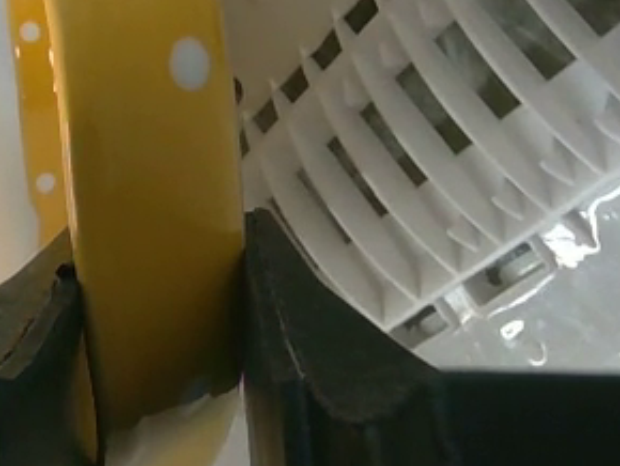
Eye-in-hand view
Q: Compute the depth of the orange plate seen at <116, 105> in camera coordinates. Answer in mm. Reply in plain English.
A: Looking through the camera, the orange plate seen at <116, 105> is about 101 millimetres away.
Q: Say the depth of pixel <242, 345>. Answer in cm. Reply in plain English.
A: The estimated depth of pixel <242, 345> from the camera is 12.8 centimetres.
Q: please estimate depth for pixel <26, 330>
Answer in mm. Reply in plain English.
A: The distance between the lens and pixel <26, 330> is 88 millimetres.
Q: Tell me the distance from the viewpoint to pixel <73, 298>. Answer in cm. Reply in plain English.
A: Looking through the camera, pixel <73, 298> is about 10.0 centimetres away.
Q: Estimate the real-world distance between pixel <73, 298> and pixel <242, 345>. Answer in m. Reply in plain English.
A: Between pixel <73, 298> and pixel <242, 345>, the distance is 0.034 metres.
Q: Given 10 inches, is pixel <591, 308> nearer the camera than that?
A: yes
